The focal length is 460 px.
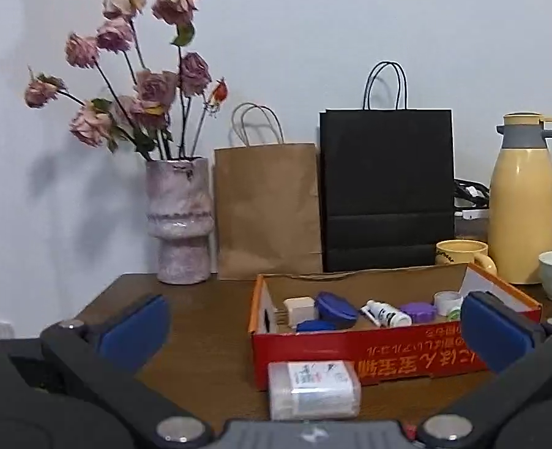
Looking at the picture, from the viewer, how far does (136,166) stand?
37.20 inches

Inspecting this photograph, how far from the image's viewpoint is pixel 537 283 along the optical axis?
72.8 centimetres

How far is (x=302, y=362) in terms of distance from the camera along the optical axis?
0.444 meters

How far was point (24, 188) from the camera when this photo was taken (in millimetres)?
952

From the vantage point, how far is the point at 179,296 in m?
0.801

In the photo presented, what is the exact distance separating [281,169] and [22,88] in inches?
25.24

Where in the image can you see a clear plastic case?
(314, 389)

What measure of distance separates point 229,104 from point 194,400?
2.093 feet

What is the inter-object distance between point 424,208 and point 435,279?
0.210 metres

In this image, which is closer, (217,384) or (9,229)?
(217,384)

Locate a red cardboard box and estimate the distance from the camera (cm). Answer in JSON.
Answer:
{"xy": [368, 351], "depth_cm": 45.2}

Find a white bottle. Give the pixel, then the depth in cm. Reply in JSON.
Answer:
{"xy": [384, 313], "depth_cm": 60.9}

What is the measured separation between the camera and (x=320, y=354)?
0.452m

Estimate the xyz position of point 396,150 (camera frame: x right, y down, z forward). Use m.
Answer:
(0.225, -0.138, 0.829)

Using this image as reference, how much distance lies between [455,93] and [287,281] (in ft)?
1.889

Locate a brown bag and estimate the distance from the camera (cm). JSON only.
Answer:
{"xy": [266, 208], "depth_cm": 88.9}

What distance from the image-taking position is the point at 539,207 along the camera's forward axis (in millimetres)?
708

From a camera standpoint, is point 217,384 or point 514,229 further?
point 514,229

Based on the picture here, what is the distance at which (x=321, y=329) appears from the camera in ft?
1.942

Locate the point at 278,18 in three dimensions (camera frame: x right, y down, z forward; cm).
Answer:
(-0.1, -43.0, 89.2)

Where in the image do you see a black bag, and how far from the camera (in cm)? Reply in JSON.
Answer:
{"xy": [387, 192], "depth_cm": 84.0}

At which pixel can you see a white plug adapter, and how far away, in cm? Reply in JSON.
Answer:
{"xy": [298, 310], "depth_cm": 63.4}

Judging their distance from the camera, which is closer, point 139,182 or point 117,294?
point 117,294
